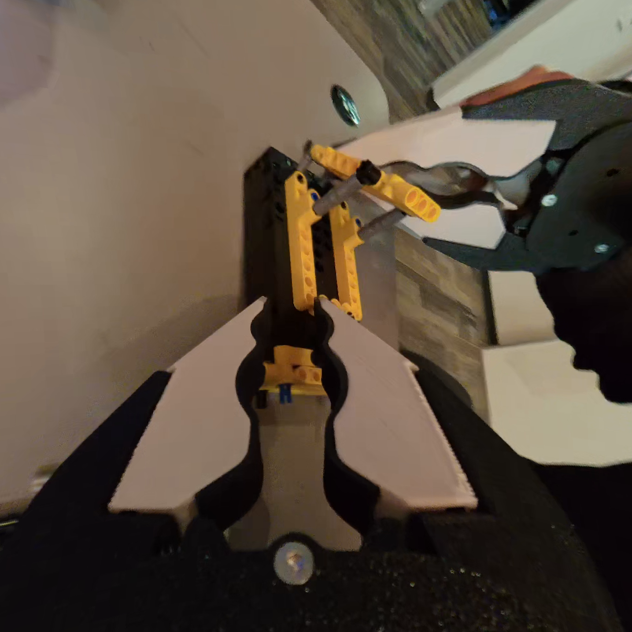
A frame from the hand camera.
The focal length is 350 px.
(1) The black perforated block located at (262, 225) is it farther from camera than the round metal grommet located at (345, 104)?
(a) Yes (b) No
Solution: b
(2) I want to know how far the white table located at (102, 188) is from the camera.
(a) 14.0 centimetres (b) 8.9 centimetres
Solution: a
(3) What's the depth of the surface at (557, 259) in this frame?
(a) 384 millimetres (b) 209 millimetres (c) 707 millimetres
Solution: b
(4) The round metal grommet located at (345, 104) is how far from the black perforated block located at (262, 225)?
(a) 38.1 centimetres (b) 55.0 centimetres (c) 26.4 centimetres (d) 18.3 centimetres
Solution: d
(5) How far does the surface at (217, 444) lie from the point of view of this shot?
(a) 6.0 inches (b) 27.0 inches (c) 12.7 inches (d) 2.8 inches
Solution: d
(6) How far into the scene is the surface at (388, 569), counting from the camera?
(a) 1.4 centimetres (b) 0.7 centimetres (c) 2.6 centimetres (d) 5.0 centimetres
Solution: d
